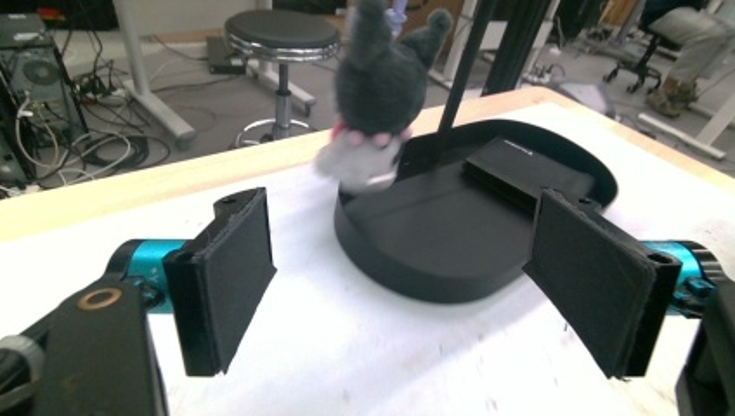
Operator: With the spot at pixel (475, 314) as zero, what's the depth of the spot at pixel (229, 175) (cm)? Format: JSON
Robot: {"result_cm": 7.2}
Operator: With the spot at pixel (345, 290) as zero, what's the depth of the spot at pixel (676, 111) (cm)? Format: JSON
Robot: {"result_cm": 235.2}
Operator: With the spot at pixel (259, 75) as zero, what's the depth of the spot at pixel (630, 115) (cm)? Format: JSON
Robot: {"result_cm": 62.8}
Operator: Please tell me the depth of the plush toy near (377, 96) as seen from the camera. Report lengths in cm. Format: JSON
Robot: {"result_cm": 22.6}
